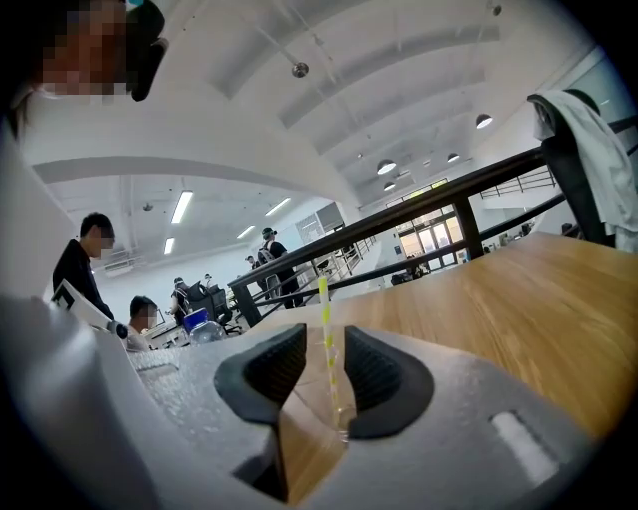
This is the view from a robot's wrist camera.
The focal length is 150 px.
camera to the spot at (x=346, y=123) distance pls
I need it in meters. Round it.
about 3.1 m

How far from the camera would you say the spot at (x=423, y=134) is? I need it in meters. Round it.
about 3.7 m

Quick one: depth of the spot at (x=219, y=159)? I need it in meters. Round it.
about 1.3 m

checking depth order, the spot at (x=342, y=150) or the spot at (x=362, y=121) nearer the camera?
the spot at (x=362, y=121)

